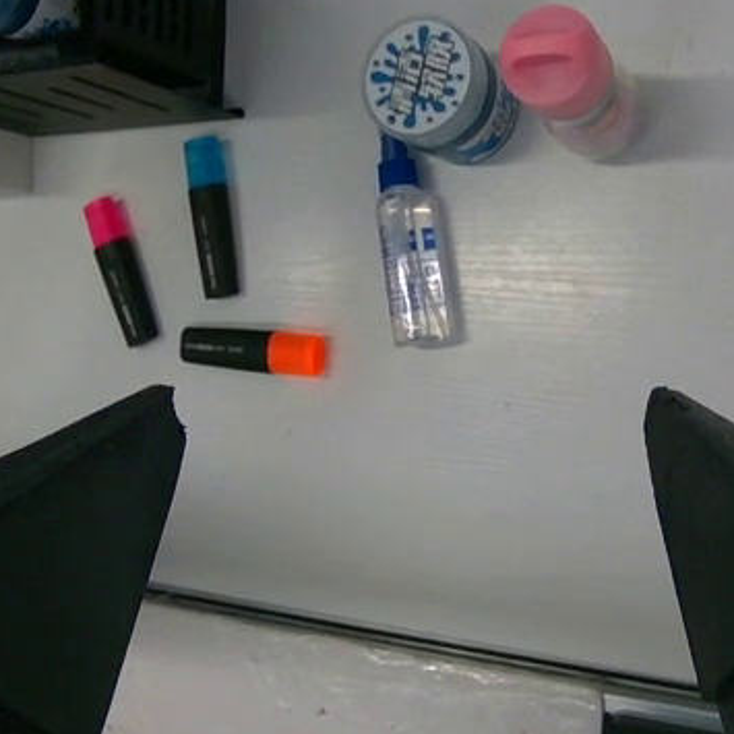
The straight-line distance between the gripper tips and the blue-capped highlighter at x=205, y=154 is 0.417 meters.
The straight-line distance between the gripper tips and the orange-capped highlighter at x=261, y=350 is 0.367 meters.
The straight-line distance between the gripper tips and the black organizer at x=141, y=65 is 0.370 meters.
